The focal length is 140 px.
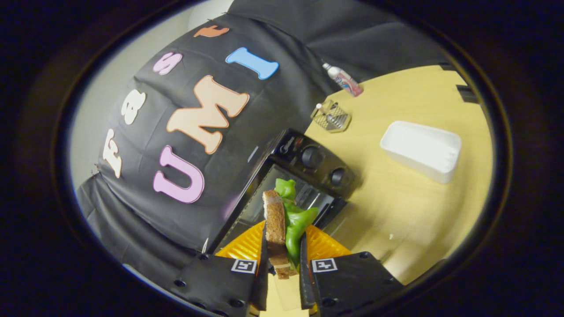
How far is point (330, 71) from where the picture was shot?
0.420 m

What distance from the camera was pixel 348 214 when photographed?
0.820 feet

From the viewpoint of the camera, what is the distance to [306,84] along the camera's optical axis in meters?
0.696

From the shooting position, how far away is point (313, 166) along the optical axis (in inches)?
8.36

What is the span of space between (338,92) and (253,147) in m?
0.548

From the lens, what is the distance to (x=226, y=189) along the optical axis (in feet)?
2.233

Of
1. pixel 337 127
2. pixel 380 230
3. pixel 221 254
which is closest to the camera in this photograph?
pixel 221 254

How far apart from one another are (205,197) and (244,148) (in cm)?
35.9

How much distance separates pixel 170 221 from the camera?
60.2cm

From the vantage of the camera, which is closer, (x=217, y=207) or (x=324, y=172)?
(x=324, y=172)

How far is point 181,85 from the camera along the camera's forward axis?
504 millimetres

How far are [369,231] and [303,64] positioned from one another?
0.956 meters

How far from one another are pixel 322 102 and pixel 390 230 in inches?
31.05

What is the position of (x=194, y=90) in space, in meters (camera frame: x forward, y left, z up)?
(0.535, 0.461, 0.428)

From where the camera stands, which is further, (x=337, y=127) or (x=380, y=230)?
(x=337, y=127)

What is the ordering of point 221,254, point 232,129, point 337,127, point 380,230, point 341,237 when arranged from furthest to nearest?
point 232,129 > point 337,127 > point 341,237 > point 380,230 > point 221,254

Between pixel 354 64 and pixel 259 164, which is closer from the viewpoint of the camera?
pixel 259 164

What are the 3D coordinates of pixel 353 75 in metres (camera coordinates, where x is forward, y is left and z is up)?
(0.771, -0.492, 0.733)

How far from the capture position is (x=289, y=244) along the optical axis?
0.095m

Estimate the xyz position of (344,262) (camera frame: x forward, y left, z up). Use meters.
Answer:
(0.057, -0.033, -0.063)

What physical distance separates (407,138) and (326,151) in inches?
6.97

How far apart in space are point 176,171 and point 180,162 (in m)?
0.058

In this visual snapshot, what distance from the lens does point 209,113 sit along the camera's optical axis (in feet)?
1.931
